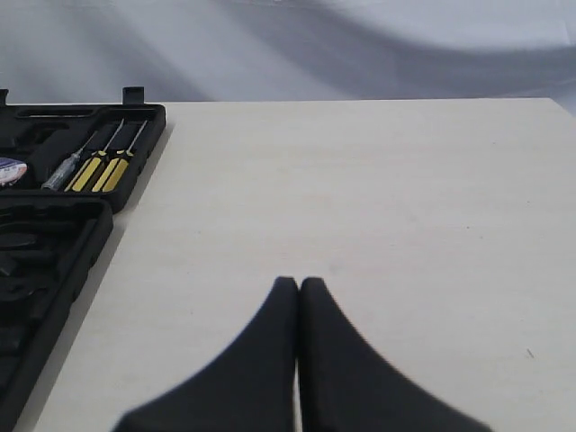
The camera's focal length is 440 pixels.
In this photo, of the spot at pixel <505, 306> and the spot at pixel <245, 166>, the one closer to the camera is the spot at pixel <505, 306>.
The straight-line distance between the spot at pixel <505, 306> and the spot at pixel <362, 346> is 29.6 cm.
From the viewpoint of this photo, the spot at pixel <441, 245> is 39.1 cm away.
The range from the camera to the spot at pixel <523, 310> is 33.0 cm.
